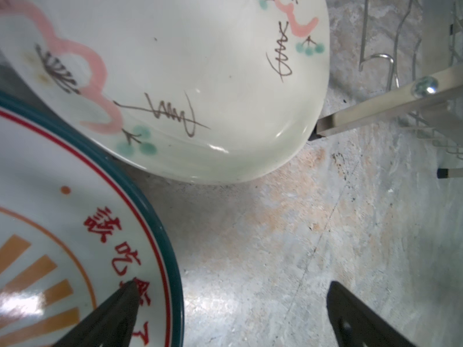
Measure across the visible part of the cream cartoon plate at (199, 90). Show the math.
Actual span ≈ 17.1 cm
Opposite edges: (33, 92), (326, 92)
Span in pixels = 326 - 33 = 293 px
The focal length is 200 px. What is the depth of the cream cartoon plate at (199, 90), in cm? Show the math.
Depth = focal length · actual span / span in pixels = 200 · 17.1 / 293 = 11.7 cm
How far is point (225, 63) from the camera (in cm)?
12.9
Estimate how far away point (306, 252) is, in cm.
17.3
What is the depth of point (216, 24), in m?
0.126
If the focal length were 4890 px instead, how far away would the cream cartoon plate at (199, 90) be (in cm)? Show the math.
Depth = focal length · actual span / span in pixels = 4890 · 17.1 / 293 = 285.4 cm
